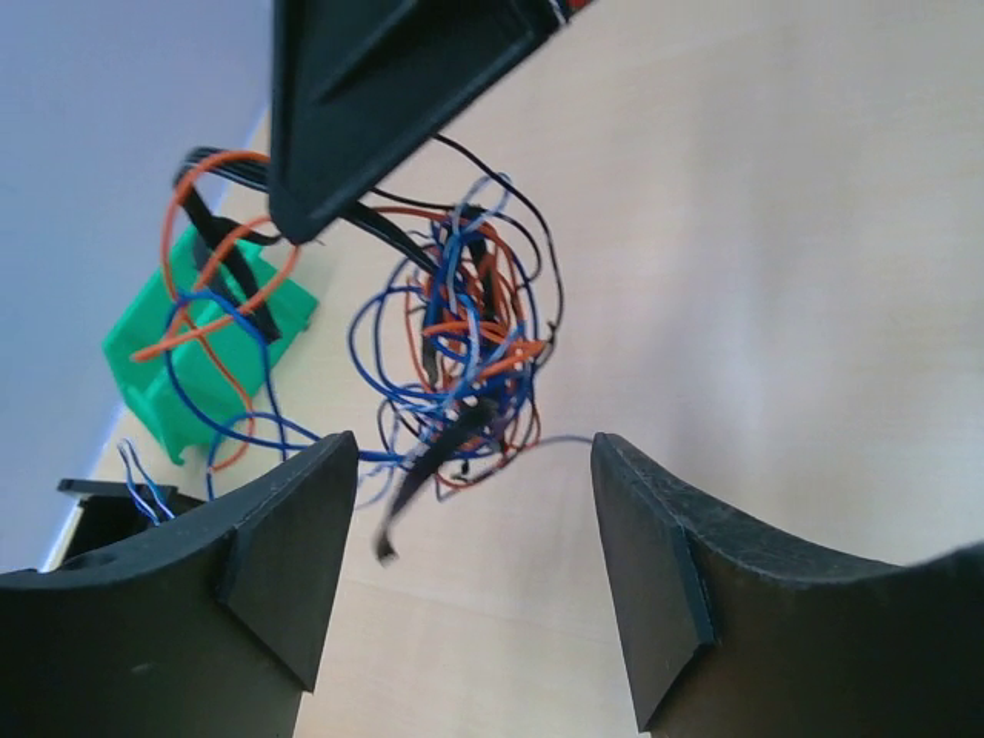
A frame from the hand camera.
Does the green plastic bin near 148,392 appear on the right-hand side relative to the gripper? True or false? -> false
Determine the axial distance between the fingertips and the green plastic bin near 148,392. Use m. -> 0.183
